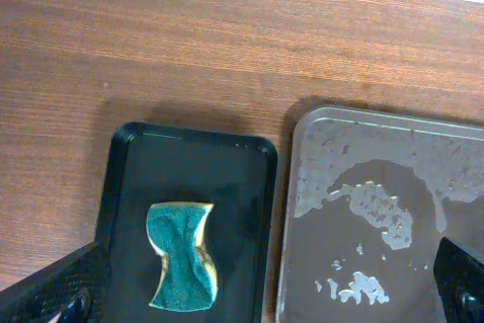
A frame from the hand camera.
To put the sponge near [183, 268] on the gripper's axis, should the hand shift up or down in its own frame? Down.
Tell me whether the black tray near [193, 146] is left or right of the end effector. Left.
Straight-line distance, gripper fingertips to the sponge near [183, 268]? 302 mm.
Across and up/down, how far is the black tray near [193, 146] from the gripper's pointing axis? Left: 101 mm, down: 113 mm.
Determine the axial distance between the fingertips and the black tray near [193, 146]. 293 mm.
